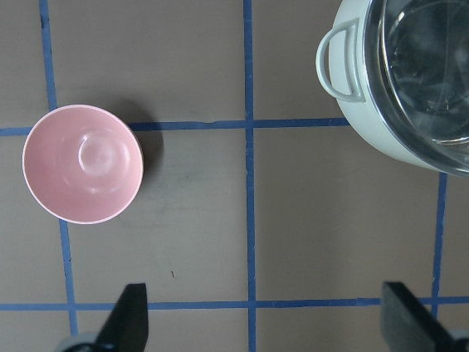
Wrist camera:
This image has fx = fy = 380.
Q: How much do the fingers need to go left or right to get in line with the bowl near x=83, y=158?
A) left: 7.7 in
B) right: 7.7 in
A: A
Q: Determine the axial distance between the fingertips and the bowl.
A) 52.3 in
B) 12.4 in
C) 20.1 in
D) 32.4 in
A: B
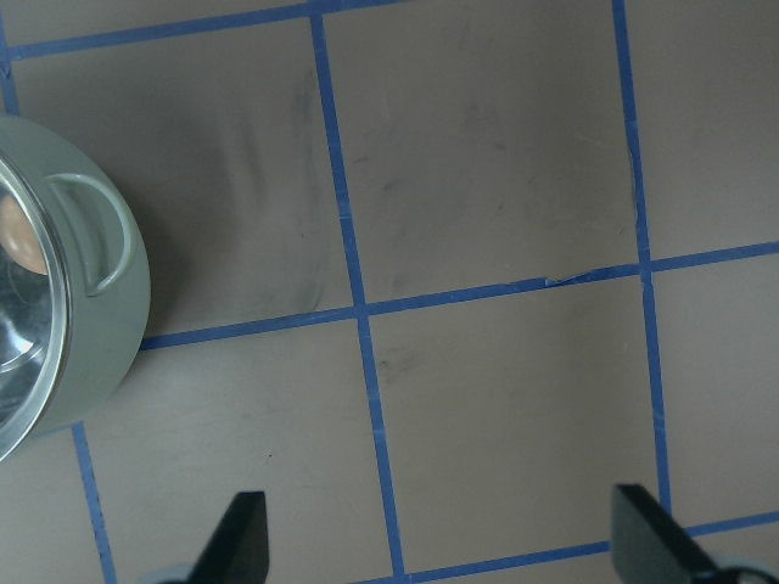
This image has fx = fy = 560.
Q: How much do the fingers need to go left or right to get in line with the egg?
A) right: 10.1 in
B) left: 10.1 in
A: B
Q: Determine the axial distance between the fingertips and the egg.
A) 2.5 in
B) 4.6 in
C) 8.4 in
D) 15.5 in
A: C
